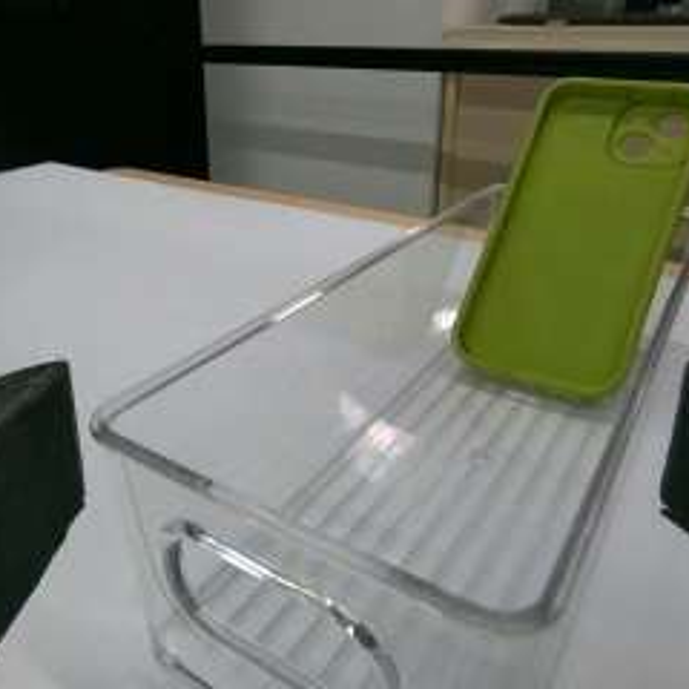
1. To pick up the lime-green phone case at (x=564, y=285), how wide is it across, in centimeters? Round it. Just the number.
7
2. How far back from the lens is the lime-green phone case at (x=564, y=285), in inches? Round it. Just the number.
11
